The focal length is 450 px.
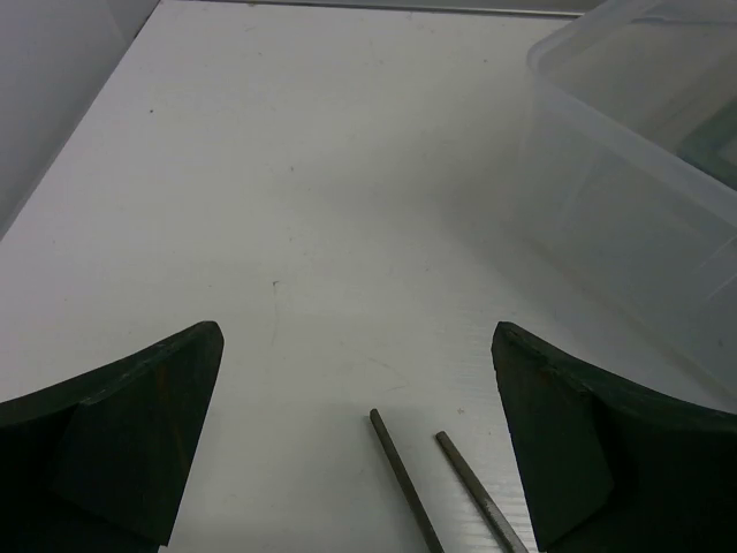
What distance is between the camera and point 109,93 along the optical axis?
357mm

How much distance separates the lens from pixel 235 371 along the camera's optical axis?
0.754 feet

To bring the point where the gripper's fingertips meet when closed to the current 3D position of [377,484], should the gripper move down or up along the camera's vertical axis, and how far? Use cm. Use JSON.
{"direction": "down", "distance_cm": 7.4}

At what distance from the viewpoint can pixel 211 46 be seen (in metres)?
0.388

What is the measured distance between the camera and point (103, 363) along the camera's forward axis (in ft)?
0.765

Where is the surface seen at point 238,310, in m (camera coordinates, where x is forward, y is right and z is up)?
(0.249, -0.073, -0.015)

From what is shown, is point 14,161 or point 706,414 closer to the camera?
point 706,414

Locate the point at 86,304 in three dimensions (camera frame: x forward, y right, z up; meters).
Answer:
(0.252, -0.161, -0.012)

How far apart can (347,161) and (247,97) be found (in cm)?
10.9

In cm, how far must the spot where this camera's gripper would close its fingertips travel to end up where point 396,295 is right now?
10.5

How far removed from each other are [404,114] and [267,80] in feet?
0.385

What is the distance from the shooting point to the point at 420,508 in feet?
0.633

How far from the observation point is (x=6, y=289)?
0.849 feet

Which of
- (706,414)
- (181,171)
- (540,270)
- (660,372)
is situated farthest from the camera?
(181,171)

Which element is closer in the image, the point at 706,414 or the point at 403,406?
the point at 706,414

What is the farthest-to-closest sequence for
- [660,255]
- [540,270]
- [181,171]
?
1. [181,171]
2. [540,270]
3. [660,255]

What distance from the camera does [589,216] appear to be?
219mm

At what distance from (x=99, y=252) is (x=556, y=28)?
0.405m

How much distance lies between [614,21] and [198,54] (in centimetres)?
32.1

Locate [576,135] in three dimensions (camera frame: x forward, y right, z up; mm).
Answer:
(195, 89, 64)

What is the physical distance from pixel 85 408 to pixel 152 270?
0.201 m

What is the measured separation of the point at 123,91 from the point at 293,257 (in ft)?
0.741

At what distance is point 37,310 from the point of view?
251 millimetres

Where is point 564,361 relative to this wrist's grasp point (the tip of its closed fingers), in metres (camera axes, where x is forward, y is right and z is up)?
(-0.045, 0.051, -0.002)

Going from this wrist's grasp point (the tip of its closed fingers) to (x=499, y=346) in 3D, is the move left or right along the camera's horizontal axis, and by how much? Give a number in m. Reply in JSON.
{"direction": "right", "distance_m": 0.046}

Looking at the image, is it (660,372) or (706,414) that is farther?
(660,372)

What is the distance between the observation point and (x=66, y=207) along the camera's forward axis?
0.958 feet
